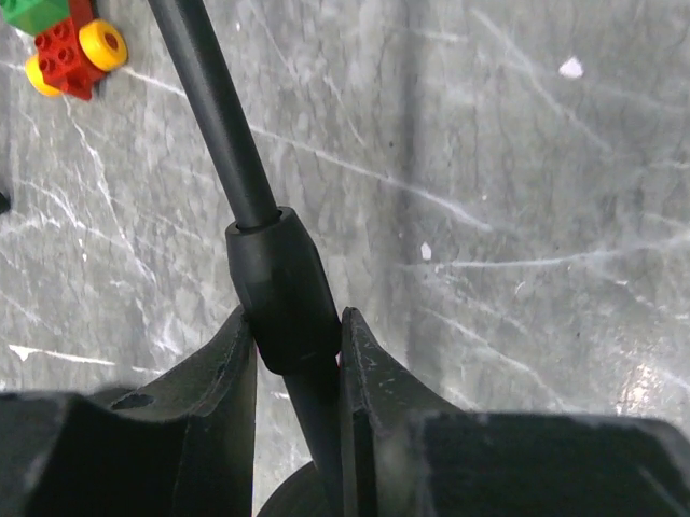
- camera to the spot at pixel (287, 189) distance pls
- 26.0 cm
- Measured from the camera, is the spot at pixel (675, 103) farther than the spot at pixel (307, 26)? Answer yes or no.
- no
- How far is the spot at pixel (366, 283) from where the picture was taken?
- 24.6 cm
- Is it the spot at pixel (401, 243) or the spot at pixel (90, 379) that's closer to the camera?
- the spot at pixel (401, 243)
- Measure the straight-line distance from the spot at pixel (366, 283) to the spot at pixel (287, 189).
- 6.9 cm
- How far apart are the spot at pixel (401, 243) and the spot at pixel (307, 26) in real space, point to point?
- 13.2 cm
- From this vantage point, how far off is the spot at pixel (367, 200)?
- 24.6 cm
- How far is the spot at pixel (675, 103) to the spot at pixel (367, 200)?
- 14.2 cm
